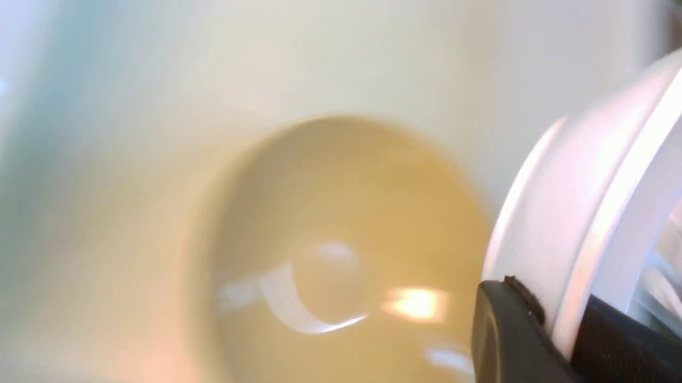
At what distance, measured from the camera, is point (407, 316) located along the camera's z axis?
1.198 feet

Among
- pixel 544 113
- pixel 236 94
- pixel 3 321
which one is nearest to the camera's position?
pixel 3 321

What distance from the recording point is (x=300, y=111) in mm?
380

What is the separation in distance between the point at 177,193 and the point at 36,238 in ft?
0.28

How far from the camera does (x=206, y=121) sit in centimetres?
34.4

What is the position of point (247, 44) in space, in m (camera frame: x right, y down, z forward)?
(-0.073, -0.117, 0.366)

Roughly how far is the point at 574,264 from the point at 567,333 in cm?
1.3

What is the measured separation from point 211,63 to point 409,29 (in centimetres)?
19.0

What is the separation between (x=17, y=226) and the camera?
0.28m

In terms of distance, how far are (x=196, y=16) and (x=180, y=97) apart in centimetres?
6.3

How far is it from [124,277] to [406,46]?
30.3cm

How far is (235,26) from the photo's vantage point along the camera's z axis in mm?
364

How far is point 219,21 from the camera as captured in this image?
0.36 metres

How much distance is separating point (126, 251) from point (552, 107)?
0.40 metres

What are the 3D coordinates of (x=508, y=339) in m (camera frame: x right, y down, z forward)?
(0.032, 0.027, 0.093)

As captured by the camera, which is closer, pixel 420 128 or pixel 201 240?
pixel 201 240

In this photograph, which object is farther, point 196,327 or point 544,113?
point 544,113

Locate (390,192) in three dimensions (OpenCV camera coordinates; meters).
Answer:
(0.036, -0.004, 0.364)

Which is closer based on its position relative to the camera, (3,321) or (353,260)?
(3,321)

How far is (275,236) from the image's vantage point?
0.34 m

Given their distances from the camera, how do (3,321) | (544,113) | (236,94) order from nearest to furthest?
(3,321) < (236,94) < (544,113)

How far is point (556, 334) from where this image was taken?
0.09 m

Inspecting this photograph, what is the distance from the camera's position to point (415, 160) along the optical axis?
13.87 inches
